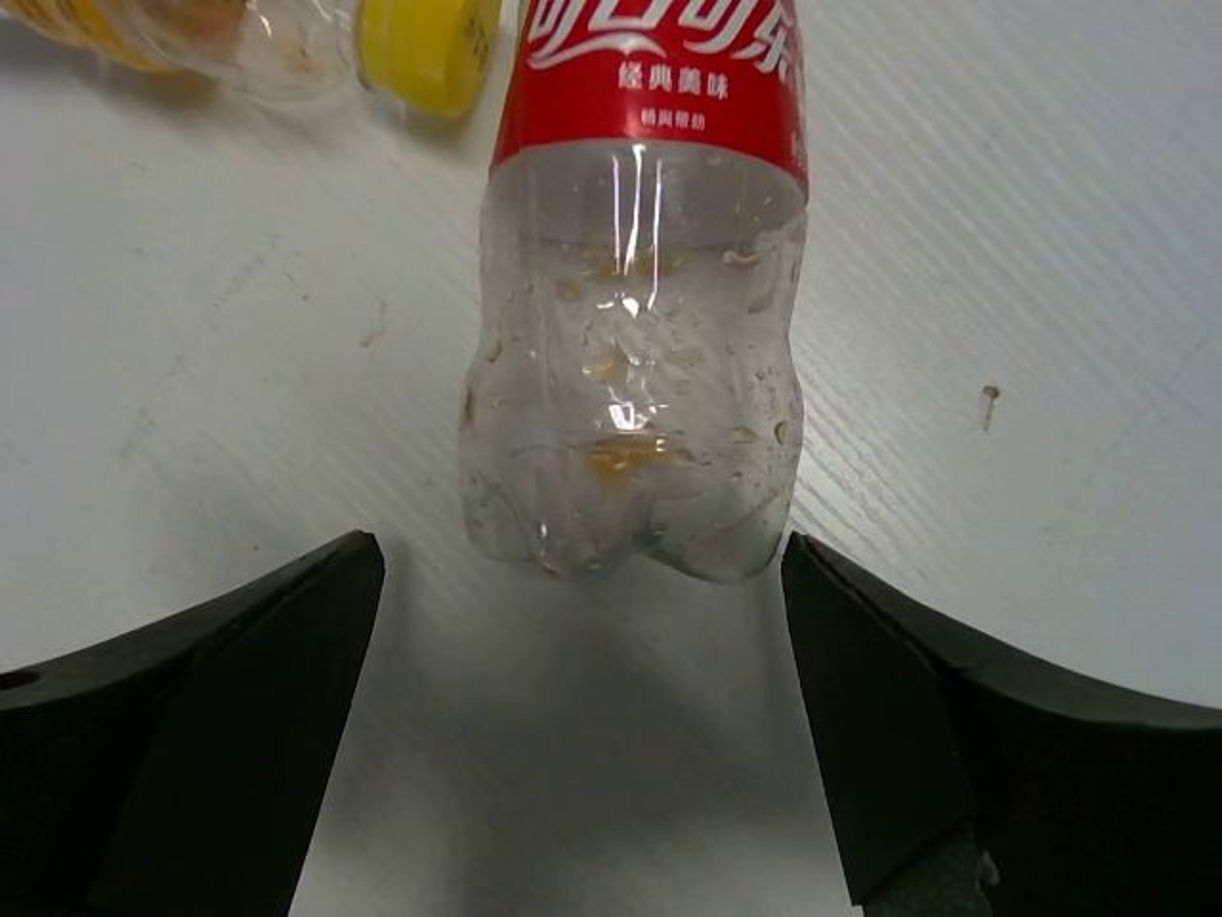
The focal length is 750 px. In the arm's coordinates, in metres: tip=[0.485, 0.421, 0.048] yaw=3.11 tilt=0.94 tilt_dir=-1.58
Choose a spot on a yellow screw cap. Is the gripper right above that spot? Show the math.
Yellow screw cap: pixel (426, 48)
Spot straight below the gripper: (586, 548)
Error right in the image ≈ -0.029 m
Error up in the image ≈ 0.096 m
Image right, in the arm's axes = (cos(yaw), sin(yaw)) = (cos(3.11), sin(3.11)) = (-1.000, 0.032)
Image up, in the arm's axes = (-sin(yaw), cos(yaw)) = (-0.032, -1.000)
Move = error right × image right + error up × image up = -0.029 × (-1.000, 0.032) + 0.096 × (-0.032, -1.000) = (0.026, -0.097) m
Target = tip + move = (0.485, 0.421) + (0.026, -0.097) = (0.511, 0.324) m
Length of the move = √(0.026² + (-0.097)²) = 0.100 m
Lined up (within 0.02 m)? 0.100 ≥ 0.02, so no
